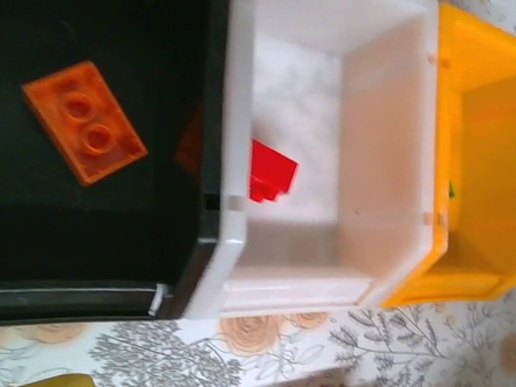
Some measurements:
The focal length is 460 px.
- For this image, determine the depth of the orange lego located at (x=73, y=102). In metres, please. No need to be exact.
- 0.21 metres.
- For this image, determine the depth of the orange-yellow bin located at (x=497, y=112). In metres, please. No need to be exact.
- 0.34 metres.
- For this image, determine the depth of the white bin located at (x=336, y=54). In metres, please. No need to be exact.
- 0.31 metres.
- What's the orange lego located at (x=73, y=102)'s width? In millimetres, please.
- 33 millimetres.
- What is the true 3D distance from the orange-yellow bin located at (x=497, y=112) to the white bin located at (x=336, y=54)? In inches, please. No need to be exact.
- 5 inches.
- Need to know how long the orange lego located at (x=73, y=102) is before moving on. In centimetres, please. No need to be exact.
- 5 centimetres.
